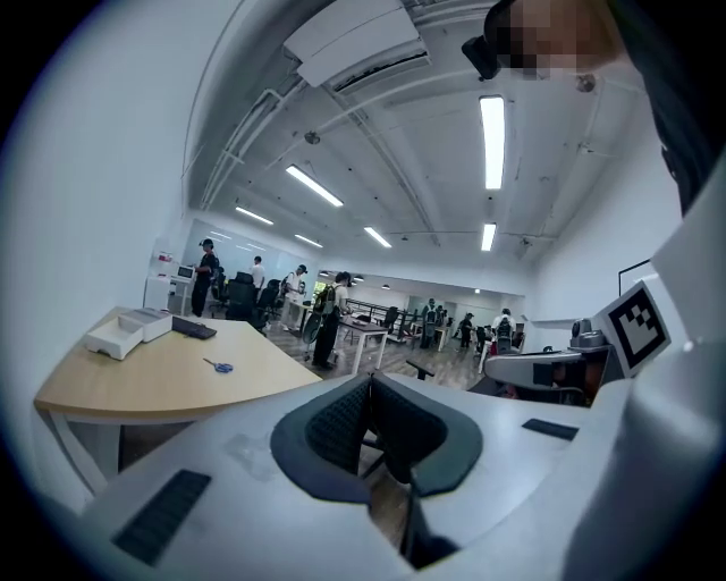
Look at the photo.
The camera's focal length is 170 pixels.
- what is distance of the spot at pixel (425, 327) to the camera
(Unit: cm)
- around 532.1 cm
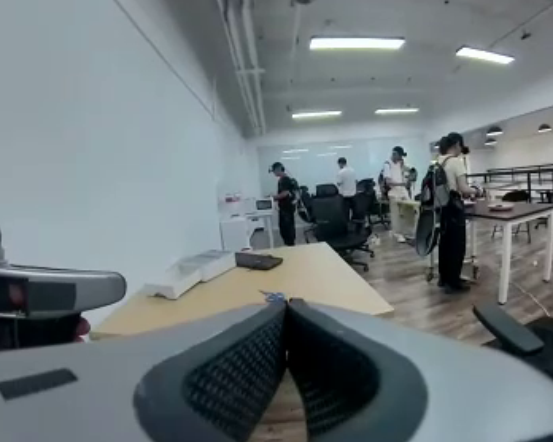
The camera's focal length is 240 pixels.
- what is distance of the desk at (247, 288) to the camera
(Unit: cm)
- around 101.9 cm
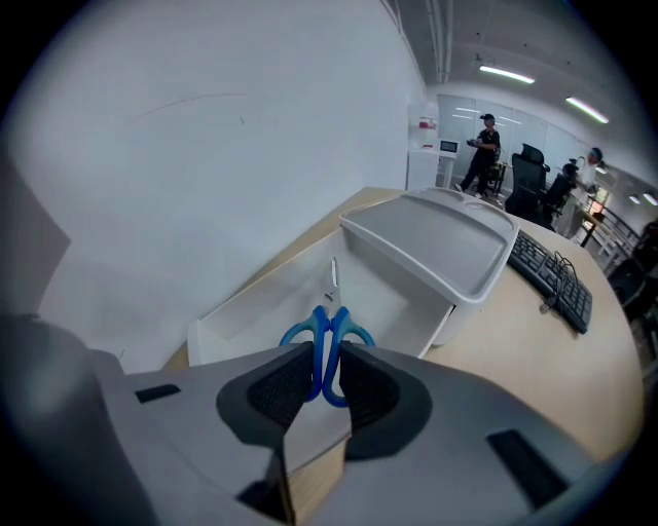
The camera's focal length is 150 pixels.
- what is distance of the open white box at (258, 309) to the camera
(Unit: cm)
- around 18.0 cm
